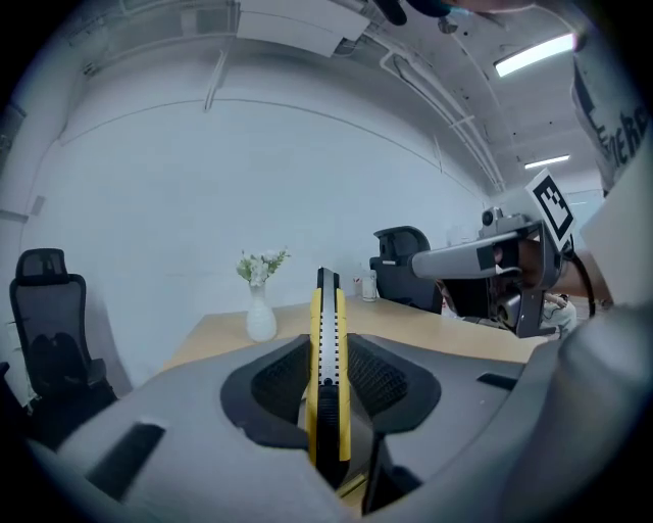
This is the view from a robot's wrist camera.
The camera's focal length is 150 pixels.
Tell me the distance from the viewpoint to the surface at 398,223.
48.9 inches.
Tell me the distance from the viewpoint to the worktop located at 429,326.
18.5 inches.
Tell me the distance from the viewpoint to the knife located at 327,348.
4.0 inches.
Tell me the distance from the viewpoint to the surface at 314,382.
3.5 inches.
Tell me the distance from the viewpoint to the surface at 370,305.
31.2 inches.
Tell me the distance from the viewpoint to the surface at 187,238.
25.6 inches.
